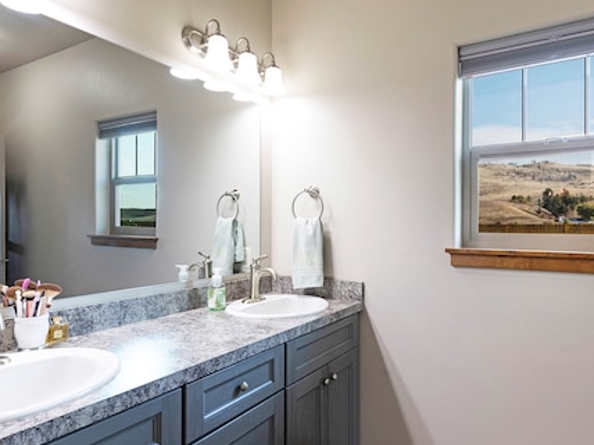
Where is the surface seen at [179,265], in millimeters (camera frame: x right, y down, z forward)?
(-507, 187, 1889)

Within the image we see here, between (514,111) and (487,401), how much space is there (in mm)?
1226

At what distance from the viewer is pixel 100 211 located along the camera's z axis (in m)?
1.64

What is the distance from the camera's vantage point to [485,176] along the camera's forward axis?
1.86 m

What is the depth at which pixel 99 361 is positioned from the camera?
46.8 inches

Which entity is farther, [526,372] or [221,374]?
[526,372]

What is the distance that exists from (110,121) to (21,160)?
0.35m

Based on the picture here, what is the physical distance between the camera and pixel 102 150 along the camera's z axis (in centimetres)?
164

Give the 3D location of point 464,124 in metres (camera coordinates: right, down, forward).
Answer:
(0.75, -0.44, 1.88)

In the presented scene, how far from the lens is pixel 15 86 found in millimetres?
1406

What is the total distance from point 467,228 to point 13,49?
5.93 feet

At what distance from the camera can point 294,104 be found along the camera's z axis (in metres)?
2.26

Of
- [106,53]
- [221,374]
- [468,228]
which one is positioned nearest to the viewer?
[221,374]

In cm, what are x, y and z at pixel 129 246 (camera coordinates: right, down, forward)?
(-65, 9, 172)

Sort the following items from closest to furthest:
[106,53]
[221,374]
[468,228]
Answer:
[221,374]
[106,53]
[468,228]

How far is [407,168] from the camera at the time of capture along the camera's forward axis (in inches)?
75.2

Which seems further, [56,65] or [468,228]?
[468,228]

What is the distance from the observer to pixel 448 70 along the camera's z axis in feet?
5.95

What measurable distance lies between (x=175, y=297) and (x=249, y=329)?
0.44m

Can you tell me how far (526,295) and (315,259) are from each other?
0.92 meters

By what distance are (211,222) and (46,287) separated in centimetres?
81

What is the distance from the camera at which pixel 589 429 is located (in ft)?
5.07

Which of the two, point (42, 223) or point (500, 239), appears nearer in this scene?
point (42, 223)
